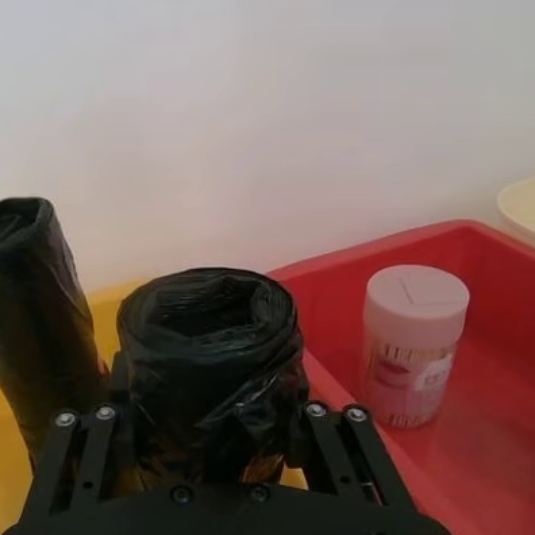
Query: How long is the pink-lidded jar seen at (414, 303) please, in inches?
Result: 3.7 in
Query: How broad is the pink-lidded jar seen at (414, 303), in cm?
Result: 4.6 cm
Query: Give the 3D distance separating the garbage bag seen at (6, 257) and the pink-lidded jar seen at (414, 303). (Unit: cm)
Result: 20.1 cm
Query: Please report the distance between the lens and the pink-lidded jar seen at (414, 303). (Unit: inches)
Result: 10.8 in
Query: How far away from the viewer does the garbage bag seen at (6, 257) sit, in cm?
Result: 18.7 cm
